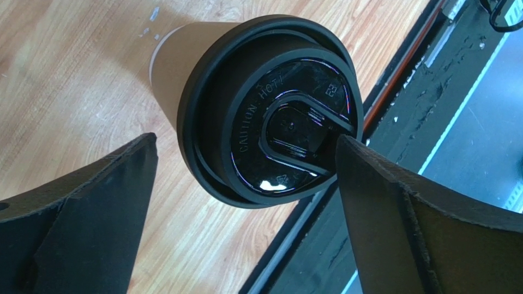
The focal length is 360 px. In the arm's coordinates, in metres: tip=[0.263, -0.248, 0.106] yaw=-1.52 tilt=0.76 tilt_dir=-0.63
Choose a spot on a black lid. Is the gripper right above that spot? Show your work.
Black lid: at (270, 103)
Where the gripper would land: (245, 146)
Error right in the picture ≈ 0.006 m
Error up in the picture ≈ 0.021 m
Picture right, in the arm's axes = (cos(yaw), sin(yaw)) = (cos(-1.52), sin(-1.52)) = (0.051, -0.999)
Picture up, in the arm's axes = (-sin(yaw), cos(yaw)) = (0.999, 0.051)
Move = error right * picture right + error up * picture up = 0.006 * (0.051, -0.999) + 0.021 * (0.999, 0.051) = (0.021, -0.005) m
New position = tip + move = (0.263, -0.248) + (0.021, -0.005) = (0.284, -0.253) m
Distance to move = sqrt(0.021^2 + (-0.005)^2) = 0.022 m
Lined up (within 0.02 m)? 0.022 >= 0.02, so no
